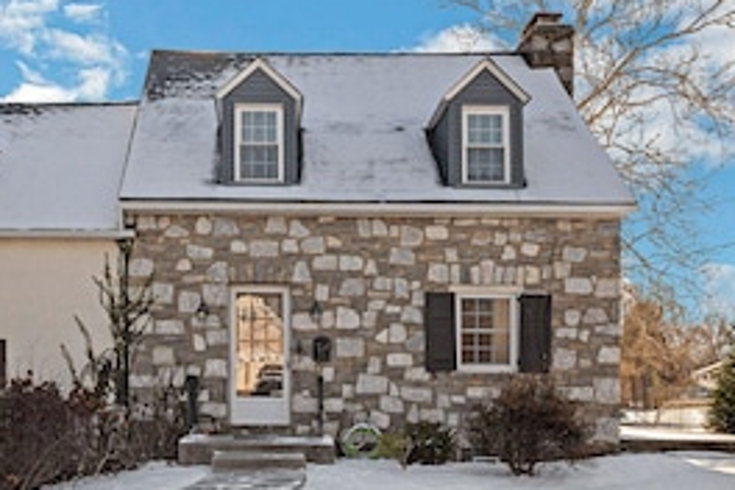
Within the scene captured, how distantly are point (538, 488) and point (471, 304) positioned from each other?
3612 mm

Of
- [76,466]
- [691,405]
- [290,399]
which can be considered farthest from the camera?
[691,405]

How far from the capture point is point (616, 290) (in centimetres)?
1395

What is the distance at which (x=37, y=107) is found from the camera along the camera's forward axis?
1624cm

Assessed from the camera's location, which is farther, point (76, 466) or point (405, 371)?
point (405, 371)

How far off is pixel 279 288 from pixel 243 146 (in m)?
2.23

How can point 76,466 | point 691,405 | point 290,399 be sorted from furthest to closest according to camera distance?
point 691,405 → point 290,399 → point 76,466

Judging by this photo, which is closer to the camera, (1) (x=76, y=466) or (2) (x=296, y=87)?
(1) (x=76, y=466)

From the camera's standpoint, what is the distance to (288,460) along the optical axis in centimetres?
1190

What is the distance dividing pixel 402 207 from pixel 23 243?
5.47 m

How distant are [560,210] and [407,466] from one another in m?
4.30

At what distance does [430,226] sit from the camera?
544 inches

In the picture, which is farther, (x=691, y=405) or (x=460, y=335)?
(x=691, y=405)

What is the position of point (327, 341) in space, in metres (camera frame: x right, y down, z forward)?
(-0.58, 1.38, 13.37)

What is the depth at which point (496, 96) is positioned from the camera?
560 inches

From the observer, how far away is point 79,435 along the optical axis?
10.9 m

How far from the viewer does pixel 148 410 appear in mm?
13155

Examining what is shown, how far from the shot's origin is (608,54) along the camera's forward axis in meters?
21.9

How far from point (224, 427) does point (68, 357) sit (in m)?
2.42

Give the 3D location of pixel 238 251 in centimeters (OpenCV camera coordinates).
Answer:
(-187, 11, 1353)

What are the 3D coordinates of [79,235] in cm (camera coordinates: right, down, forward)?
(-413, -13, 1343)

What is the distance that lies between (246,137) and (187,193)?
131 cm

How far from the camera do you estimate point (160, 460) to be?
12657 mm
